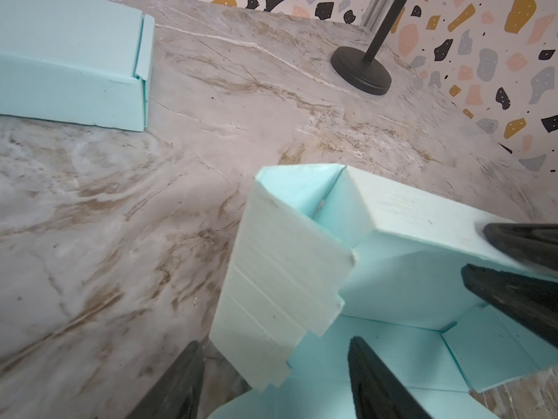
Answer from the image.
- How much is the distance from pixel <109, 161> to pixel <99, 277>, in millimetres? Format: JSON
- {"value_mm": 84}
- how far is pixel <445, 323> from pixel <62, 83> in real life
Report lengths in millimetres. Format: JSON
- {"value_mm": 310}
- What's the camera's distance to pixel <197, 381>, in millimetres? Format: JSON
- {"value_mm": 85}
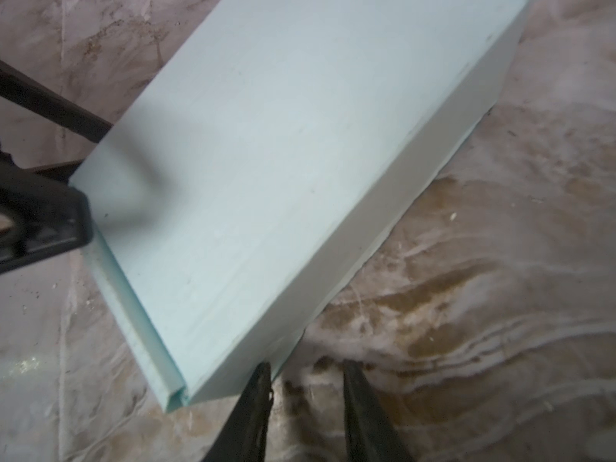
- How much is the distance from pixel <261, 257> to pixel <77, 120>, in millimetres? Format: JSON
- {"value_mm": 112}
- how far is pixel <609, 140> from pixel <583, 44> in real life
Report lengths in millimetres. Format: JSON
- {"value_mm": 40}
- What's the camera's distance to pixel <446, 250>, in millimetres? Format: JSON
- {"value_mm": 100}
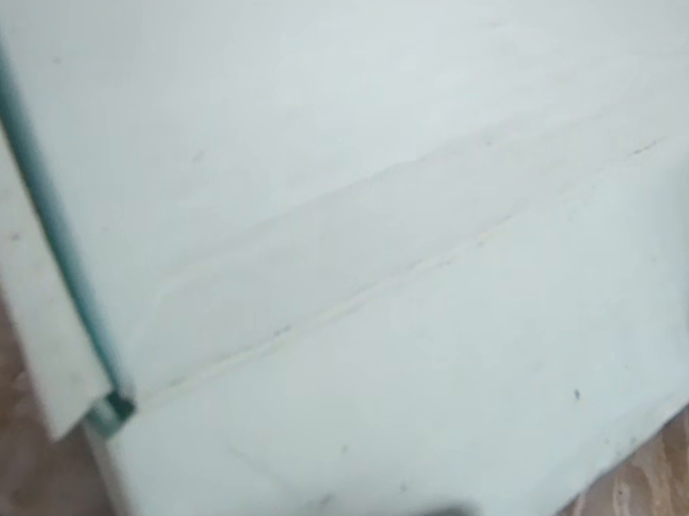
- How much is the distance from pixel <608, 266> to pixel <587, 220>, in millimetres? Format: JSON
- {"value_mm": 8}
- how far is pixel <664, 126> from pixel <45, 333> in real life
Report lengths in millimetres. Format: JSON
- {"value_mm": 111}
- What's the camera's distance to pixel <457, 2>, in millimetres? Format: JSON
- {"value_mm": 112}
